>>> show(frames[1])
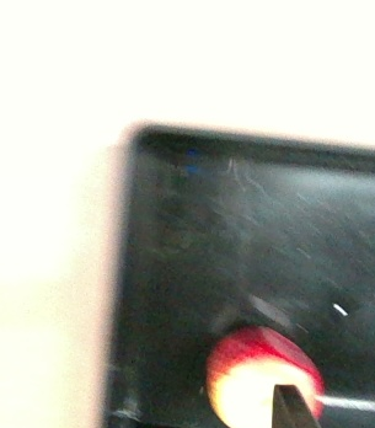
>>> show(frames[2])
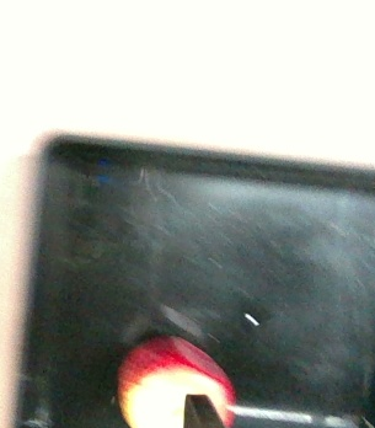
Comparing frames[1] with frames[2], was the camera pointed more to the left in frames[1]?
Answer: yes
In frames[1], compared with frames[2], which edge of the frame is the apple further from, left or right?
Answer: left
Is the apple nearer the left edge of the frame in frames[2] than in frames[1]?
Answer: yes
